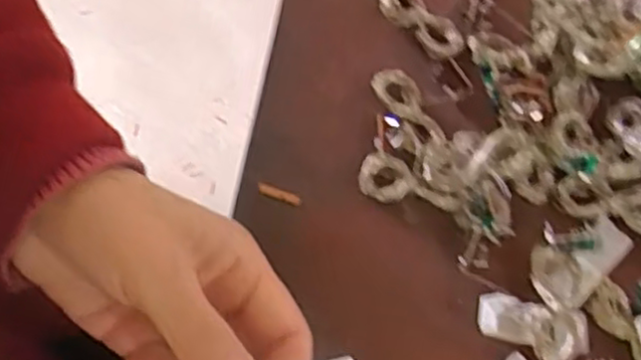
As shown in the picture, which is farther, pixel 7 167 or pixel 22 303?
pixel 22 303

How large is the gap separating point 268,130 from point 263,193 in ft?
0.110

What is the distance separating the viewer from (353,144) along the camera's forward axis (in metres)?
0.371

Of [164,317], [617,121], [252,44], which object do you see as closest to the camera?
[164,317]

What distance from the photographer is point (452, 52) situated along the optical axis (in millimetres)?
397

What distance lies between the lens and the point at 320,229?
0.360 meters

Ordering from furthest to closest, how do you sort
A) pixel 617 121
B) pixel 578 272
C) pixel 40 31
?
pixel 617 121, pixel 578 272, pixel 40 31

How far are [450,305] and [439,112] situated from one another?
0.102m

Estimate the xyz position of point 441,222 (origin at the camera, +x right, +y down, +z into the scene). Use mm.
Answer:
(61, 22, 362)

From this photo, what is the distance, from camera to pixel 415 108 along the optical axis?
38.1 cm

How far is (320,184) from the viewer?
36.4cm

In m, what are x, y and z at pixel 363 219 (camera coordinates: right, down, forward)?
(0.022, 0.020, 0.363)

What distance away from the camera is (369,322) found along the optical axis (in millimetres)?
350

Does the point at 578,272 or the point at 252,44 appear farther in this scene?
the point at 252,44

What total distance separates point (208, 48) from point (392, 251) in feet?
3.054

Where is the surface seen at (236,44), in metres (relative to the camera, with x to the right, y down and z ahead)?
(-0.147, -0.236, 1.229)

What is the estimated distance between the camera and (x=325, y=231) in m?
0.361

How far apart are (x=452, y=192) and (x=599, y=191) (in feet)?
0.260

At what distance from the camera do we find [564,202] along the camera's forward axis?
37.5 centimetres

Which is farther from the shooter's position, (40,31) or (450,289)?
(450,289)

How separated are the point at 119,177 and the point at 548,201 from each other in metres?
0.225

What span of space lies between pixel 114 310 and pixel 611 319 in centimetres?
24.0

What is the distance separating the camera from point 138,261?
9.61 inches
